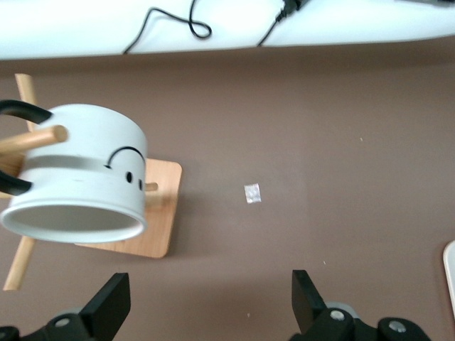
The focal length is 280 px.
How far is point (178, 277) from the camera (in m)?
0.442
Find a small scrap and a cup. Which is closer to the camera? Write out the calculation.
Small scrap: at (252, 193), depth ≈ 46.8 cm
Cup: at (78, 178), depth ≈ 17.7 cm
Depths: 17.7 < 46.8
Closer: cup
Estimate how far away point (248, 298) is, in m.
0.434
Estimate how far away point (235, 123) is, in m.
0.494
